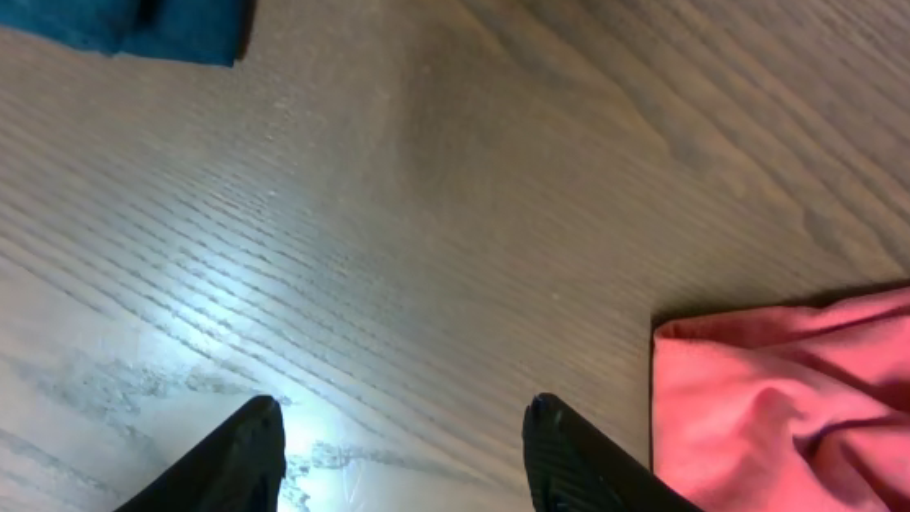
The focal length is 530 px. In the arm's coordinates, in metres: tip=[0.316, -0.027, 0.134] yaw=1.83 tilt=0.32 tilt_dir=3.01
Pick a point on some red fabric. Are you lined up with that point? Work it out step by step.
Red fabric: pixel (788, 383)
Spot straight below the gripper: (362, 259)
Offset right in the picture ≈ 0.198 m
Offset up in the picture ≈ -0.059 m
Picture right, in the arm's axes = (cos(yaw), sin(yaw)) = (cos(1.83), sin(1.83)) = (-0.256, 0.967)
Picture up, in the arm's axes = (-sin(yaw), cos(yaw)) = (-0.967, -0.256)
Move = offset right · picture right + offset up · picture up = 0.198 · (-0.256, 0.967) + (-0.059) · (-0.967, -0.256) = (0.006, 0.207) m
Goal = tip + move = (0.316, -0.027) + (0.006, 0.207) = (0.322, 0.180) m
Length of the move = √(0.006² + 0.207²) = 0.207 m
Lined up (within 0.02 m)? 0.207 ≥ 0.02, so no
